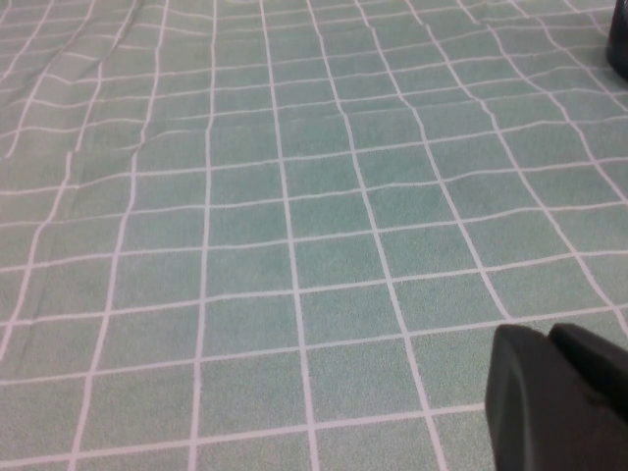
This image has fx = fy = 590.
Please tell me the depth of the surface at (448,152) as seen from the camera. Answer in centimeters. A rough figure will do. Approximately 38 cm
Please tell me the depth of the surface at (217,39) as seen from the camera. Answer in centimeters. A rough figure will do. Approximately 52 cm
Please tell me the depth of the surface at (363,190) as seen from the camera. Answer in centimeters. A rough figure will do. Approximately 36 cm
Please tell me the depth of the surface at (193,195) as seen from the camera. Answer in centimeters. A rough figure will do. Approximately 36 cm
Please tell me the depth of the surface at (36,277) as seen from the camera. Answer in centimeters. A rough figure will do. Approximately 32 cm
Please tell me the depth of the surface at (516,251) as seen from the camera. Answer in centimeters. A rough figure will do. Approximately 31 cm
